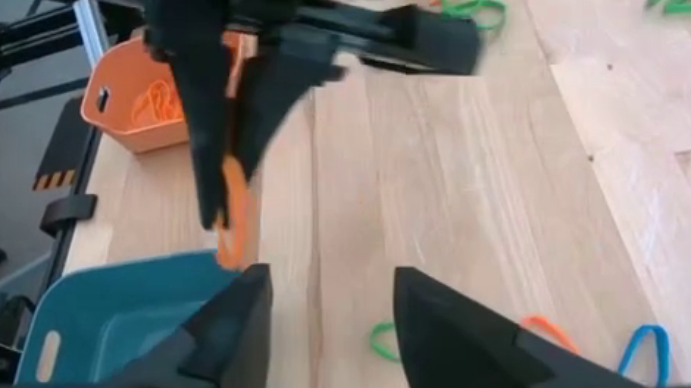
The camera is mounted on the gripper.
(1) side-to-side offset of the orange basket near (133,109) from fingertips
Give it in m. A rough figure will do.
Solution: 0.17 m to the left
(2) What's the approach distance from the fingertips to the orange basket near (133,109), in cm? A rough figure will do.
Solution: roughly 39 cm
